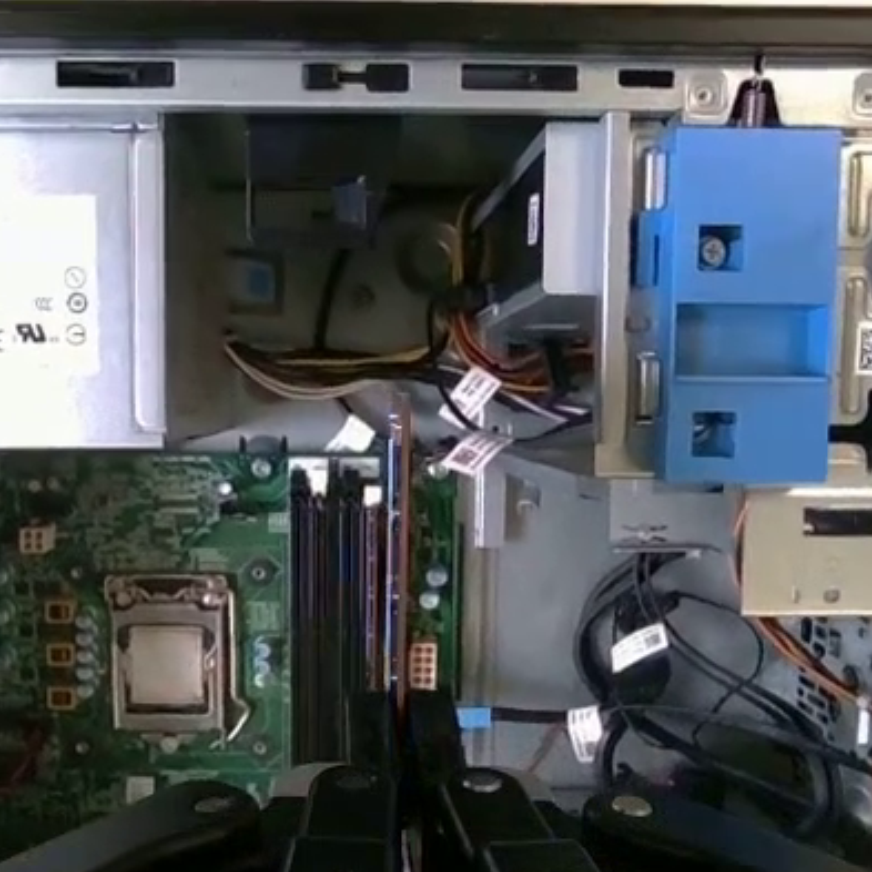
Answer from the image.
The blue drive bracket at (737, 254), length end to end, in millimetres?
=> 81 millimetres
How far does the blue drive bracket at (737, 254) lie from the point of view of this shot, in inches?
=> 8.0 inches
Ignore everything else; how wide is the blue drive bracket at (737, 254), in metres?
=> 0.042 metres
